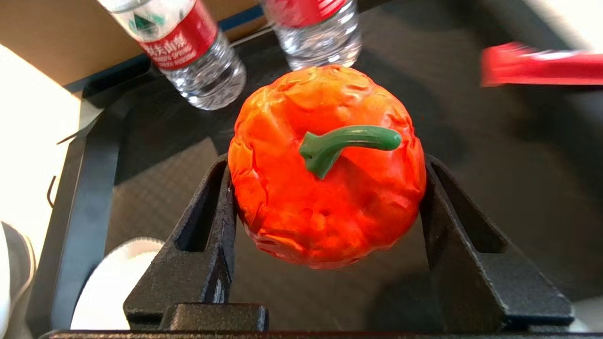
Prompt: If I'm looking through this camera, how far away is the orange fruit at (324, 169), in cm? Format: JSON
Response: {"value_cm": 8.4}

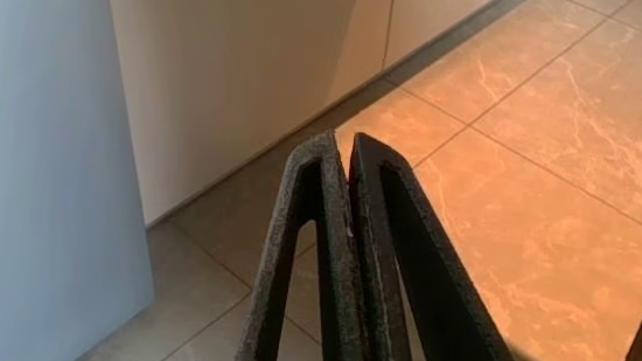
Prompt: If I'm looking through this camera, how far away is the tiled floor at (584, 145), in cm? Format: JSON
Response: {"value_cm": 151.4}

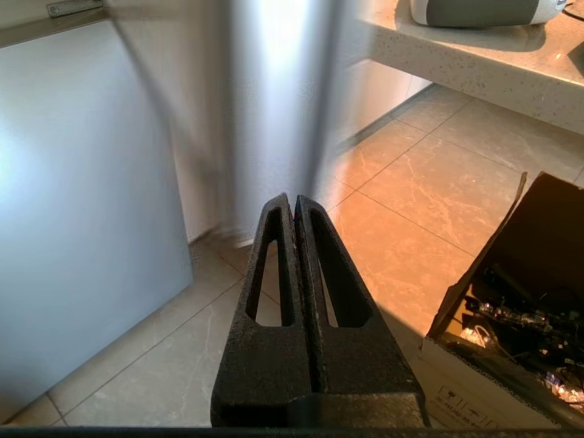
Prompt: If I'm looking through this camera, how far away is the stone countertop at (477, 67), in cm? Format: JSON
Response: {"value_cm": 42.1}

